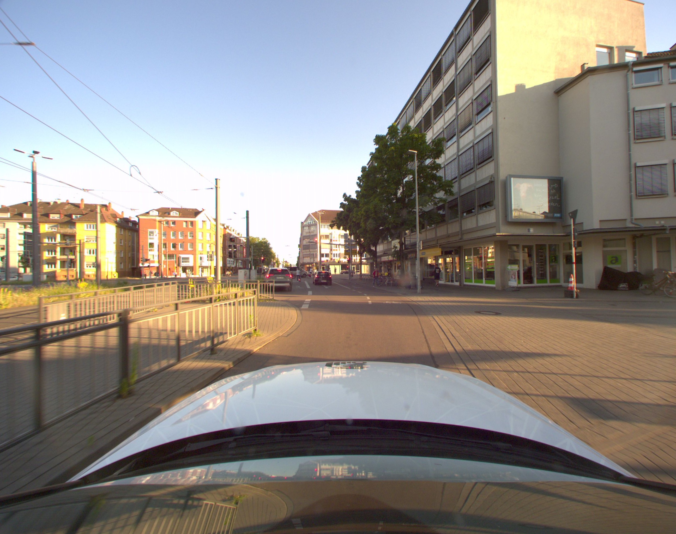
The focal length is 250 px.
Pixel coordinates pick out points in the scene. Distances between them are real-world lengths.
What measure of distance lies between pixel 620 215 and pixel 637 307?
7.96 metres

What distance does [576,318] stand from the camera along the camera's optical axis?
750cm

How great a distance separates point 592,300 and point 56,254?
97.8m

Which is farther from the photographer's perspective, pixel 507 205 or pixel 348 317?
pixel 507 205

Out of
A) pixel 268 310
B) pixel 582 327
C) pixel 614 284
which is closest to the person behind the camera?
pixel 582 327

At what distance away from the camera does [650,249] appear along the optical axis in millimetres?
13965

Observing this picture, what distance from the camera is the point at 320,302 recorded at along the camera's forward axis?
37.3 ft

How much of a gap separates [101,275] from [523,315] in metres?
89.3

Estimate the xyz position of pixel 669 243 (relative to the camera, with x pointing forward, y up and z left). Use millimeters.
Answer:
(13724, 1194, -17755)

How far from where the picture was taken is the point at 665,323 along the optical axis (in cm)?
678

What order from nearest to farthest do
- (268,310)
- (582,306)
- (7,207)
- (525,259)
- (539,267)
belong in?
(268,310), (582,306), (539,267), (525,259), (7,207)

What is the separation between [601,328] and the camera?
6.17 m

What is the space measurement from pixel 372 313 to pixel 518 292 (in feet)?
34.7

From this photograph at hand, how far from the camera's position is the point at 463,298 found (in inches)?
486

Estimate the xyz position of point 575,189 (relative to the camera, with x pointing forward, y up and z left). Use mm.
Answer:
(15492, 4588, -14230)

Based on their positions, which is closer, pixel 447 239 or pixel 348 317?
pixel 348 317

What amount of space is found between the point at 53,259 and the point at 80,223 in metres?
12.0

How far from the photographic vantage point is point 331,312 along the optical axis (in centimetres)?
856

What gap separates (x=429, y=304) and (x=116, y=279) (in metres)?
28.7

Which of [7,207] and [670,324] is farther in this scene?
[7,207]

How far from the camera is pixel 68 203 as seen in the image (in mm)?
72333

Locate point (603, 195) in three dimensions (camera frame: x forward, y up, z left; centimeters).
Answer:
(1441, 395, -1487)

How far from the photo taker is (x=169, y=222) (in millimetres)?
71286
